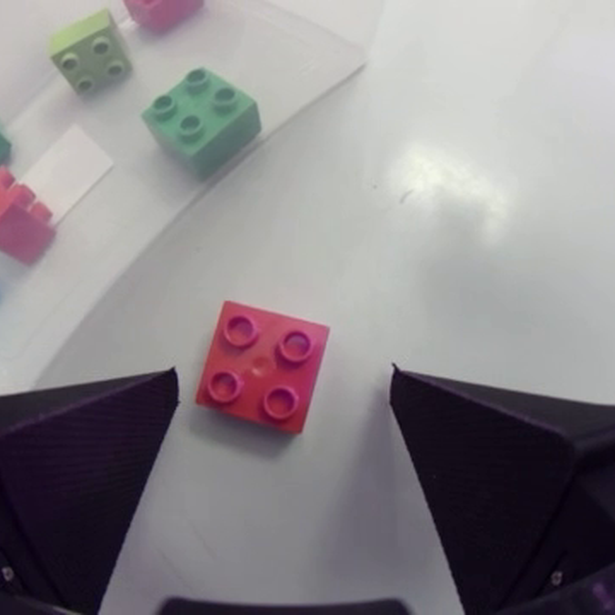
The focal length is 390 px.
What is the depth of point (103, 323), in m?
0.131
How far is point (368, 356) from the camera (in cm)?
12.2
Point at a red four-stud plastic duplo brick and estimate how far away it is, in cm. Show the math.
Location: (262, 364)
Opposite edges: (209, 352), (314, 381)
Span in the image = √((314 - 209)² + (381 - 352)²) = 109 px
Real span ≈ 3.1 cm
Depth = focal length × real span / span in the image = 390 × 3.1 / 109 = 11.1 cm
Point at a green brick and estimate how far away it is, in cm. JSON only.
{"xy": [209, 135], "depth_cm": 13.1}
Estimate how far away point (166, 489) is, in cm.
11.5
